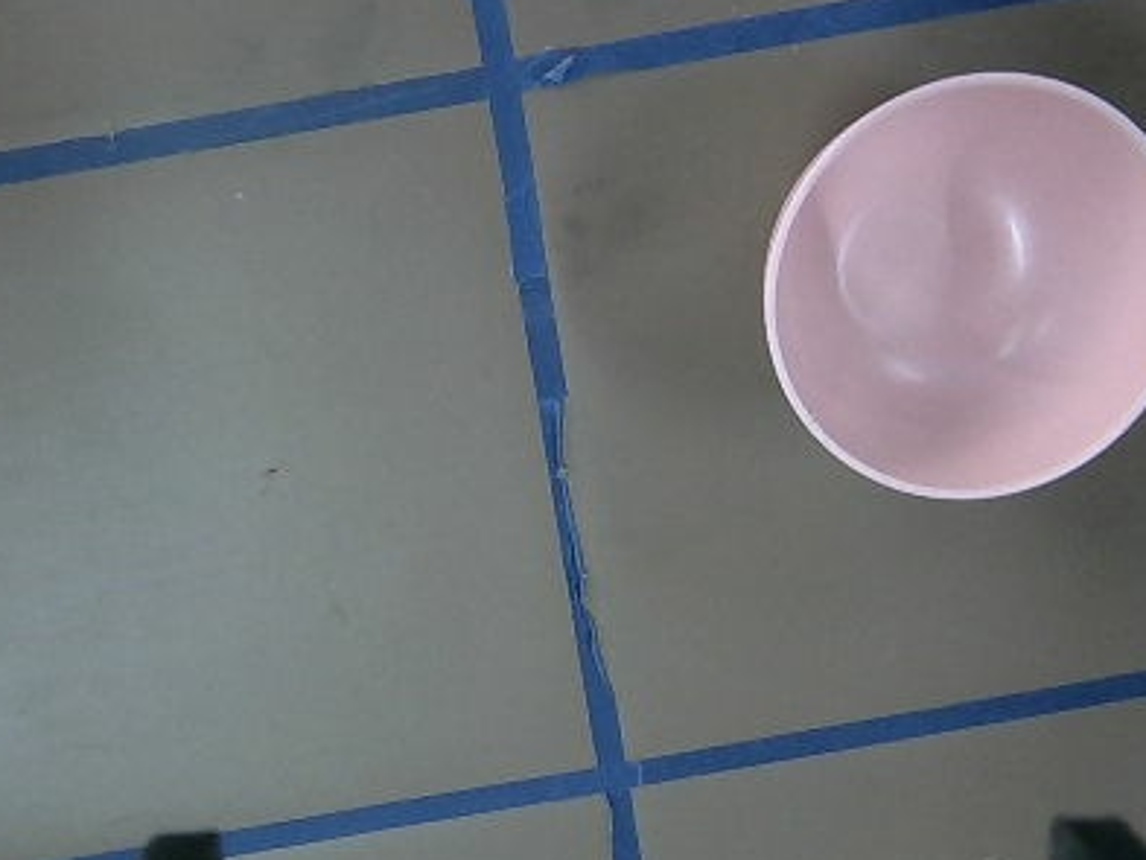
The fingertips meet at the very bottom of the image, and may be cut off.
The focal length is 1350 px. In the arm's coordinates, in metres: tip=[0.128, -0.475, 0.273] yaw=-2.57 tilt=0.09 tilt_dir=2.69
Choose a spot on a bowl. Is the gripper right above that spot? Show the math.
Bowl: pixel (981, 287)
Going straight down, the gripper lands at: (533, 399)
Gap right in the picture ≈ 0.140 m
Gap up in the picture ≈ 0.034 m
Picture right, in the arm's axes = (cos(yaw), sin(yaw)) = (cos(-2.57), sin(-2.57)) = (-0.841, -0.541)
Picture up, in the arm's axes = (-sin(yaw), cos(yaw)) = (0.541, -0.841)
Move = gap right × picture right + gap up × picture up = 0.140 × (-0.841, -0.541) + 0.034 × (0.541, -0.841) = (-0.099, -0.104) m
Goal = tip + move = (0.128, -0.475) + (-0.099, -0.104) = (0.029, -0.579) m
Length of the move = √((-0.099)² + (-0.104)²) = 0.144 m
Lined up (within 0.02 m)? 0.144 ≥ 0.02, so no
